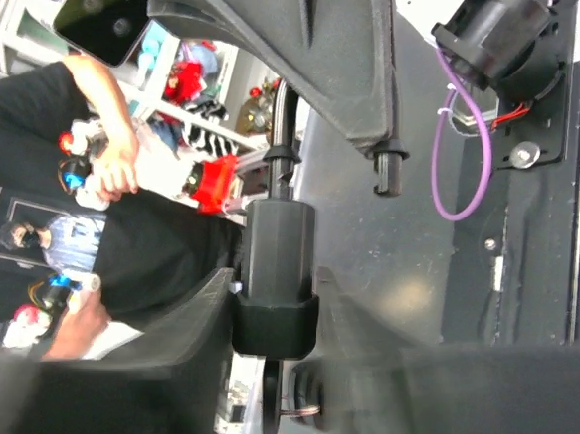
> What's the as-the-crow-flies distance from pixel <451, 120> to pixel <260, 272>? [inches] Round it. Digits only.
18
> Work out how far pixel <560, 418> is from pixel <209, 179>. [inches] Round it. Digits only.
40
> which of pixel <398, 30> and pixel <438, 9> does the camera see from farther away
pixel <398, 30>
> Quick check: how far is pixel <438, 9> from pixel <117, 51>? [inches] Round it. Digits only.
11
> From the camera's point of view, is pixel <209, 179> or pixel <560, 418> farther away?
pixel <209, 179>
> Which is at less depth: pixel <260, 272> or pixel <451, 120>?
pixel <260, 272>
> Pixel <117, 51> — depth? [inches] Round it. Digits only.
8
